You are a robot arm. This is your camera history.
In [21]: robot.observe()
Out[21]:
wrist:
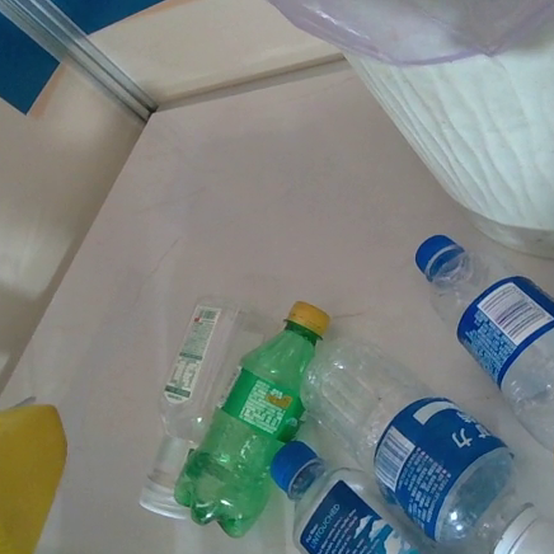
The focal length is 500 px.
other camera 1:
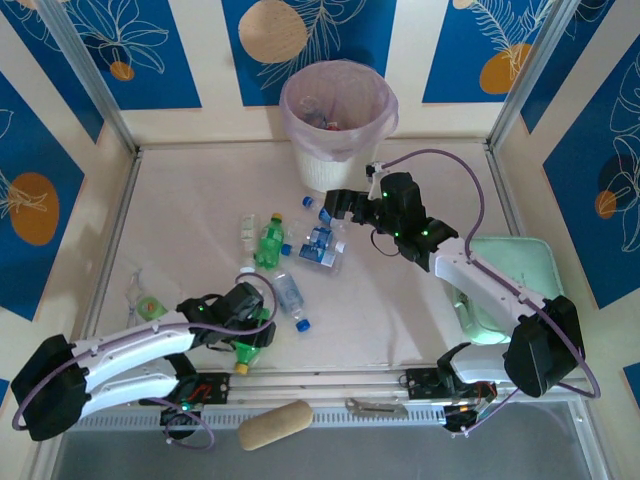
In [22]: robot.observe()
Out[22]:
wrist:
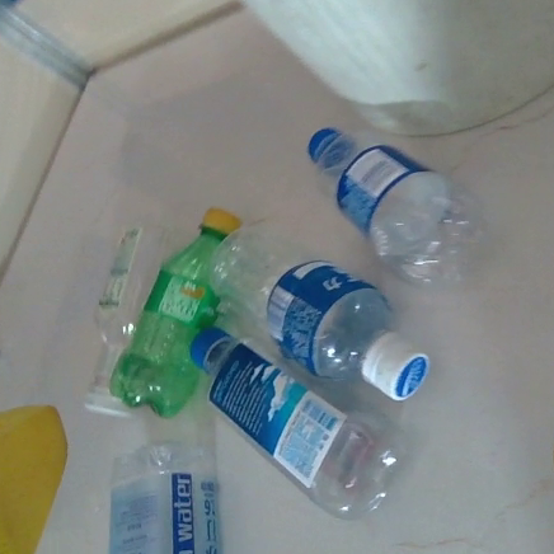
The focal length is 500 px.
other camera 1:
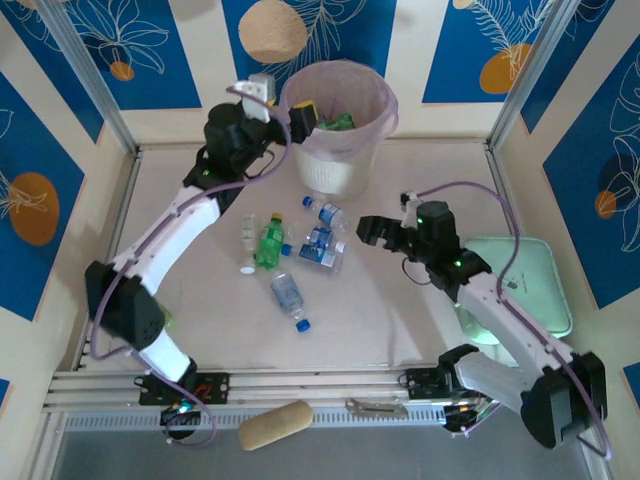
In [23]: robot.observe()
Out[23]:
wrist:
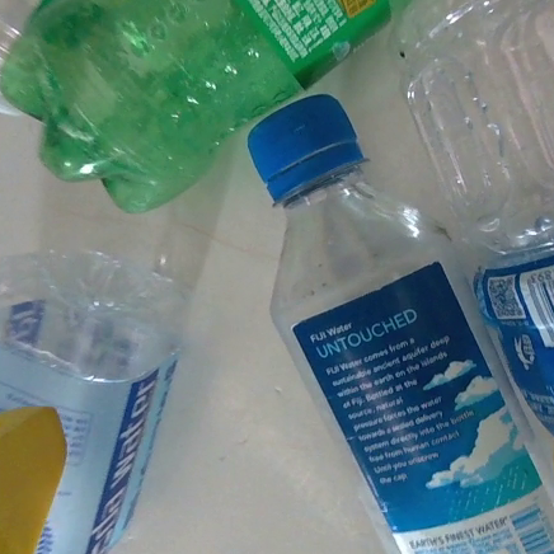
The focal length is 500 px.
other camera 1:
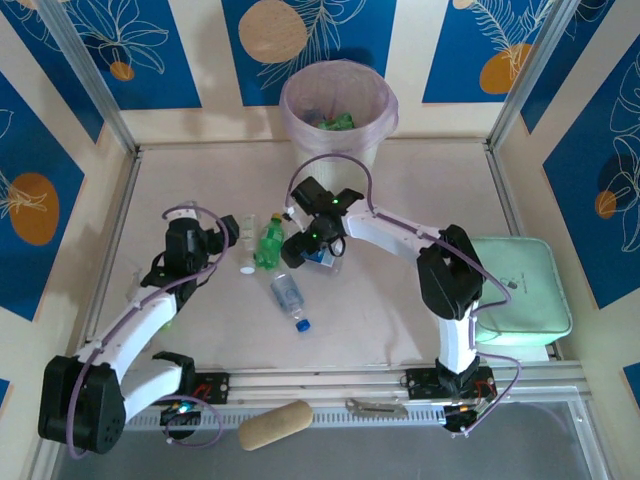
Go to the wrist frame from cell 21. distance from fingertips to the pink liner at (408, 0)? Approximately 0.14m
